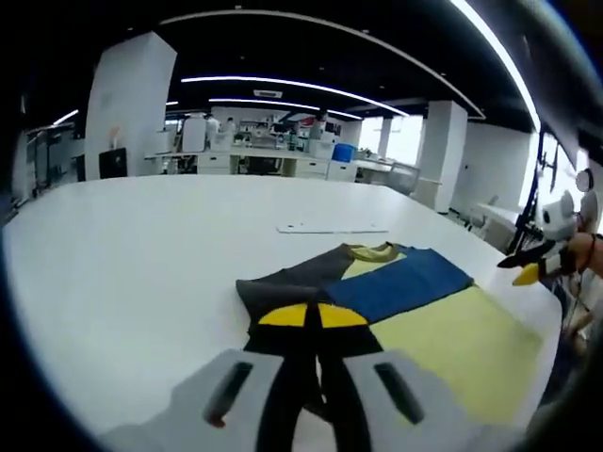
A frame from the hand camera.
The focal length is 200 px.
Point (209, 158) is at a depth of 7 feet.
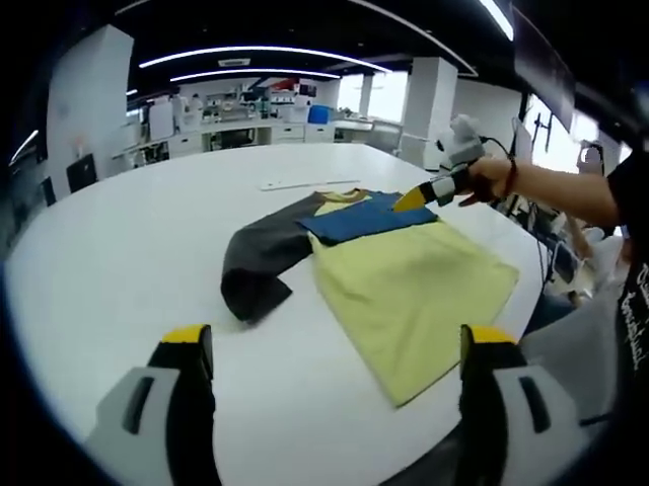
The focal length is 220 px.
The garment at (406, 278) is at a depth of 1 foot.
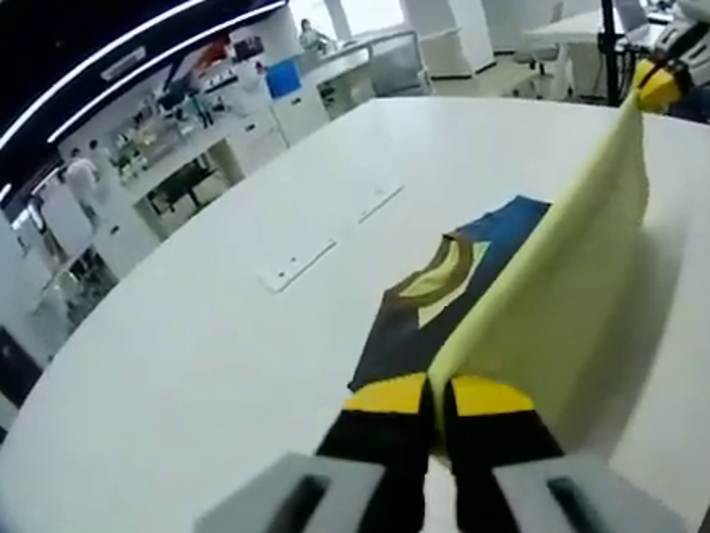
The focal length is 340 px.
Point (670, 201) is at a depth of 1 foot.
